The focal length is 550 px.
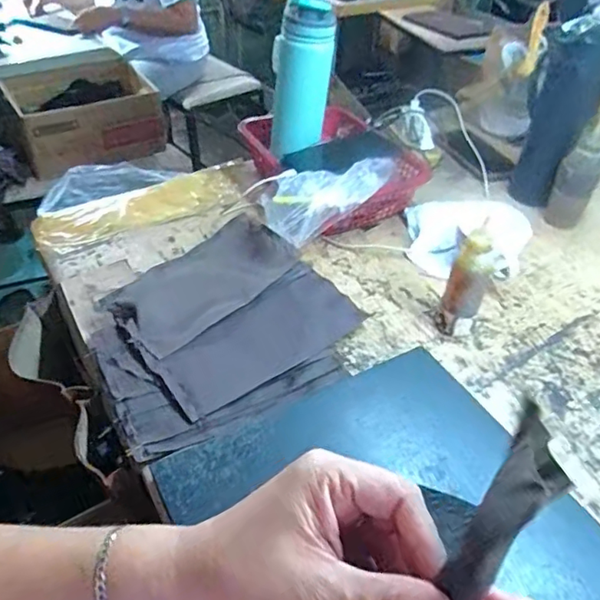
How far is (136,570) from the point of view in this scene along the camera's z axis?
247 millimetres

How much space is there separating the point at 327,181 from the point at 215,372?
0.28 metres

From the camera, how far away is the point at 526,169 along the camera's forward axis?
891 mm

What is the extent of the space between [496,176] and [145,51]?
4.921 feet

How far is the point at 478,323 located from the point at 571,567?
0.950 ft

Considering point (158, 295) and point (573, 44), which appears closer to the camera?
point (158, 295)

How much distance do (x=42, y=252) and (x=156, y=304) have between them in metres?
0.22

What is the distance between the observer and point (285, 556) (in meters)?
0.22

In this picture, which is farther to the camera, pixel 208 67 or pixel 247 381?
pixel 208 67

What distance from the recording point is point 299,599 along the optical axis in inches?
8.58

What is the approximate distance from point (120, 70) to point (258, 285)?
123.2cm

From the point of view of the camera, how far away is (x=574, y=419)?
1.833 feet

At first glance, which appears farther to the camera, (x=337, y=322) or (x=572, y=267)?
(x=572, y=267)

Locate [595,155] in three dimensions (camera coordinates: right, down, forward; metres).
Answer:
(0.402, -0.197, 0.755)

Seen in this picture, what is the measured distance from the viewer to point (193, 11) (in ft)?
6.09

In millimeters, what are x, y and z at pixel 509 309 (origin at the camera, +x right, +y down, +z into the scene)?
(256, 12, 678)

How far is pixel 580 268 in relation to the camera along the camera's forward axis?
0.75 metres

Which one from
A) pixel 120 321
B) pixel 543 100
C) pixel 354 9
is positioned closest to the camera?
pixel 120 321

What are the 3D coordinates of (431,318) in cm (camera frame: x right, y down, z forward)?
(15.6, 2.2, 65.8)

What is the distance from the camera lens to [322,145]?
81.3cm

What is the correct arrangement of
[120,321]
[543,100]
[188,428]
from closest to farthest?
[188,428]
[120,321]
[543,100]

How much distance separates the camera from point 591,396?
58.3cm

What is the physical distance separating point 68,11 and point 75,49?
437 millimetres
